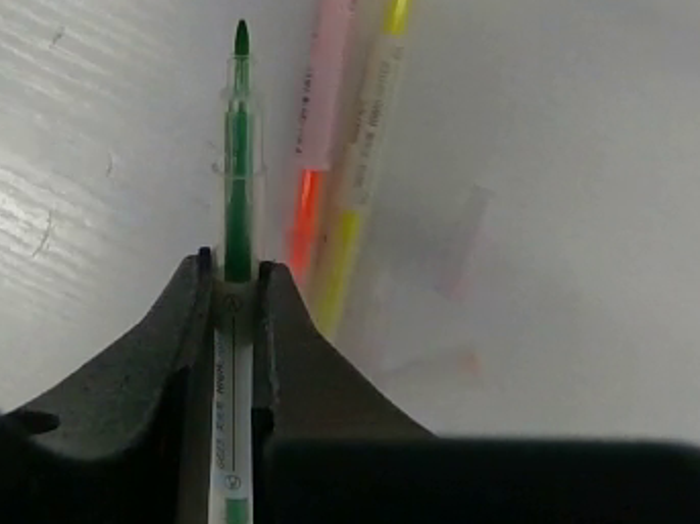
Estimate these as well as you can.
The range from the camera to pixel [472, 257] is 0.24 m.
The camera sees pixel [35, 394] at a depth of 0.23 m.
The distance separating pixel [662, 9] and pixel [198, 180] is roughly 0.14 m.
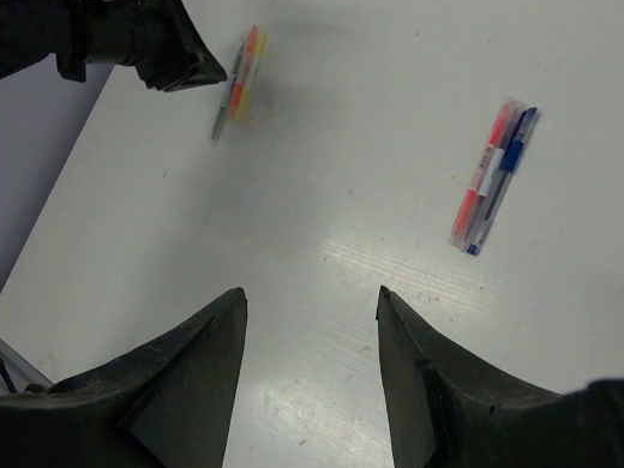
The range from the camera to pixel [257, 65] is 0.62 m.
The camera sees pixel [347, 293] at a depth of 0.47 m.
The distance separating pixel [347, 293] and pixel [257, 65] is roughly 0.33 m.
